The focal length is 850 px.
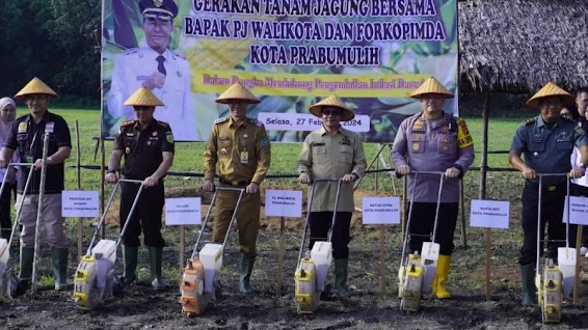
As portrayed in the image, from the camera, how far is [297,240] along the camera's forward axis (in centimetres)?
1086

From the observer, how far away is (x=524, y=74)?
10.8 metres

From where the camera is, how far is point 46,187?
7.76 meters

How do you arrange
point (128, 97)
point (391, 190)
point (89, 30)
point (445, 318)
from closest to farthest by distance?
point (445, 318) → point (128, 97) → point (391, 190) → point (89, 30)

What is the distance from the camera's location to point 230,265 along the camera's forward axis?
9.13m

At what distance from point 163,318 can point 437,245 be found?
7.75ft

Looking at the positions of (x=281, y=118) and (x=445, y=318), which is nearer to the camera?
(x=445, y=318)

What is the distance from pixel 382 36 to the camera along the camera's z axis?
9904mm

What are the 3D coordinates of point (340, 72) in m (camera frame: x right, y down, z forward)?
(0.54, -1.09, 9.92)

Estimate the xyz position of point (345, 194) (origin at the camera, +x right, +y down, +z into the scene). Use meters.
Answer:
(0.46, 0.26, 7.57)

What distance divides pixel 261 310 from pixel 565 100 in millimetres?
3182

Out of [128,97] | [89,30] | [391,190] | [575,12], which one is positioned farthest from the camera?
[89,30]

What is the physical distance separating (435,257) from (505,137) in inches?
880

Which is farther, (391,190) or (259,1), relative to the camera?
(391,190)

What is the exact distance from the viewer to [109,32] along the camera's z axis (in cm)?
959

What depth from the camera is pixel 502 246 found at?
10.4 meters

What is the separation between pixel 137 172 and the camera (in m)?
7.80

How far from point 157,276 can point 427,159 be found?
8.92 ft

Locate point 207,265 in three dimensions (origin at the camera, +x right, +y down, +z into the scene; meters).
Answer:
(-0.73, 0.84, 7.09)

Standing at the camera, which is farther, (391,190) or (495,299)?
(391,190)

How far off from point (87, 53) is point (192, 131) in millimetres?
41485

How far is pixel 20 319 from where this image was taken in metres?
6.86

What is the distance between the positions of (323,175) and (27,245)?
2806mm
